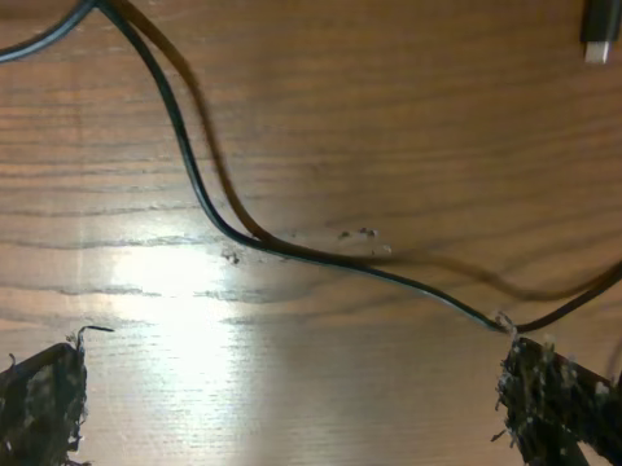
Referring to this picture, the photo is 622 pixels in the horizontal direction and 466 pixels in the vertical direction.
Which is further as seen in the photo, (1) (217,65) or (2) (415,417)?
(2) (415,417)

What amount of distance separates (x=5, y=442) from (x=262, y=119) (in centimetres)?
14.2

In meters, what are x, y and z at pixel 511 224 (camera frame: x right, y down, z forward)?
(0.096, -0.004, 0.208)

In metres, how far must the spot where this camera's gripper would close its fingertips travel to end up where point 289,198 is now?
0.11

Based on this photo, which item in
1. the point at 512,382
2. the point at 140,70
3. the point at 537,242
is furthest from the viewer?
the point at 537,242

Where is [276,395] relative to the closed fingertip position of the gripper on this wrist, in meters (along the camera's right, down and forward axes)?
(-0.014, 0.059, 0.147)

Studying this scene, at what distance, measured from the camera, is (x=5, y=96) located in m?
0.17

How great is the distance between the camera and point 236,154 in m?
0.18

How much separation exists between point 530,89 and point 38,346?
27.2 cm

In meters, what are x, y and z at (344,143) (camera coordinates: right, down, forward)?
(0.014, -0.039, 0.186)

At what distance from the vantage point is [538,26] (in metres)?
0.17

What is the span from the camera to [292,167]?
7.41 inches

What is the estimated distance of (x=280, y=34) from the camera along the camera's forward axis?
0.17 m

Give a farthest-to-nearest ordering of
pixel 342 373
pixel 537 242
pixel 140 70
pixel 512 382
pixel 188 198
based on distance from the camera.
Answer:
1. pixel 342 373
2. pixel 537 242
3. pixel 188 198
4. pixel 140 70
5. pixel 512 382

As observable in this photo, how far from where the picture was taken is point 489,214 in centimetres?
20.5

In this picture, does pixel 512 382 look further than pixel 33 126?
No

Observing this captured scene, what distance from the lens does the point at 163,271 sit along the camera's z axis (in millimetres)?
204

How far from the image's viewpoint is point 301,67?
6.76 inches

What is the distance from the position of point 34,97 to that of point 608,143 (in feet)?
0.82

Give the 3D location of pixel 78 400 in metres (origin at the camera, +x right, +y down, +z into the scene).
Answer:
(-0.052, 0.038, 0.091)

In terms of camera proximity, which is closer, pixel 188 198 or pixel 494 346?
pixel 188 198

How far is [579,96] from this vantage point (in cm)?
18.6

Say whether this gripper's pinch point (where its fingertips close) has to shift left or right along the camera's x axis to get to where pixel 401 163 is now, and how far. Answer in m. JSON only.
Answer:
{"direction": "right", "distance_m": 0.047}

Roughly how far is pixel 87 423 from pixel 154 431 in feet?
0.13

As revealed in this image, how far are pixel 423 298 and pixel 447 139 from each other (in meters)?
0.08

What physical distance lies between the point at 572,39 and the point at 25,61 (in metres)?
0.22

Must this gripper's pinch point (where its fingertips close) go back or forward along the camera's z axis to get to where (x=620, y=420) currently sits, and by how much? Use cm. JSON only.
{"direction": "back", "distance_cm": 3.3}
